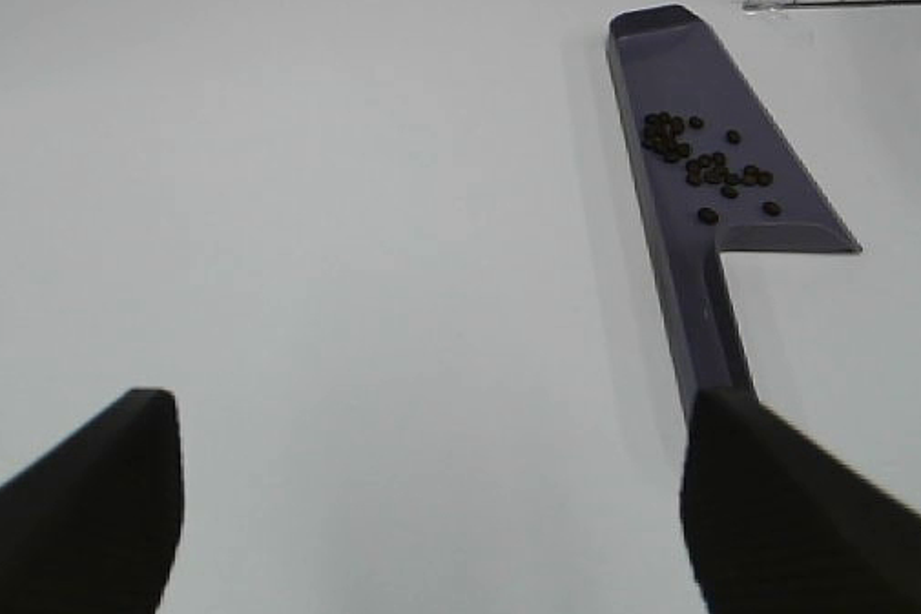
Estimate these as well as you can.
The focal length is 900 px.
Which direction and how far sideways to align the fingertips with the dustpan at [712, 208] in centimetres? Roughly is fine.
16 centimetres to the right
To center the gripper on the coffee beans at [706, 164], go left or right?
right
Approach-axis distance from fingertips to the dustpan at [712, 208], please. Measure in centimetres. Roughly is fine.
36 centimetres
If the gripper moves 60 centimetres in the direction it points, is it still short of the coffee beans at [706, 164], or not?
no
